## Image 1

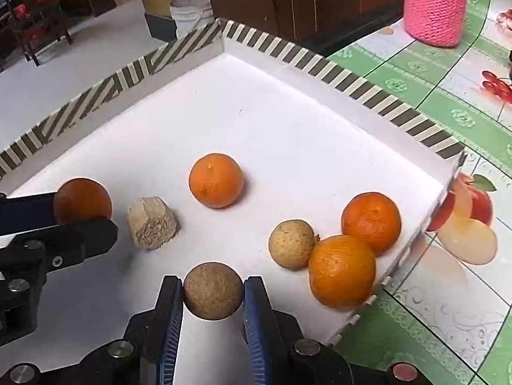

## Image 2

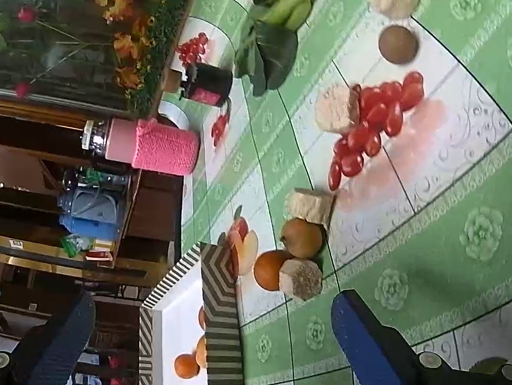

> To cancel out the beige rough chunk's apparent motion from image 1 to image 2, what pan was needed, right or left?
Right
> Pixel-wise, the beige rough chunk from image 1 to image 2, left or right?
Right
